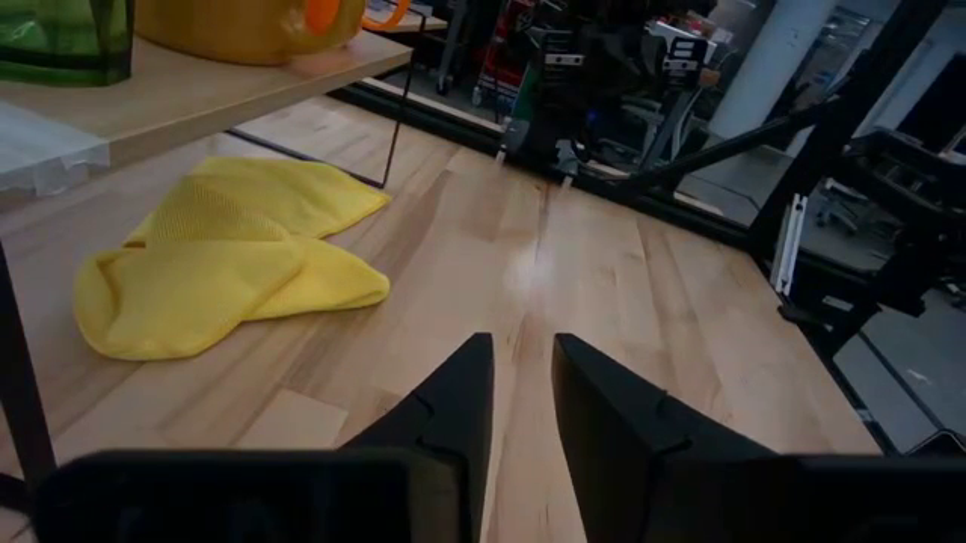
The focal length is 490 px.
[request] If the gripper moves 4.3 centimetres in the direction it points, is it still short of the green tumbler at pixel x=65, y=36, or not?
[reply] Yep
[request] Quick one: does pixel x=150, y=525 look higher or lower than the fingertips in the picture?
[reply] Lower
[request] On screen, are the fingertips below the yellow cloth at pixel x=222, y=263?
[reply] Yep
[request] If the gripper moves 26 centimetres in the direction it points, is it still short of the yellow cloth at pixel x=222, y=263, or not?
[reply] Nope
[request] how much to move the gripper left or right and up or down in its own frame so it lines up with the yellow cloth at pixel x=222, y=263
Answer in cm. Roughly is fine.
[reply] 17 centimetres to the left / 4 centimetres down
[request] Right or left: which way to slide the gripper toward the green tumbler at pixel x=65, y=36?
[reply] Left
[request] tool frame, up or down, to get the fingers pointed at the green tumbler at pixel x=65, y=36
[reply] Up
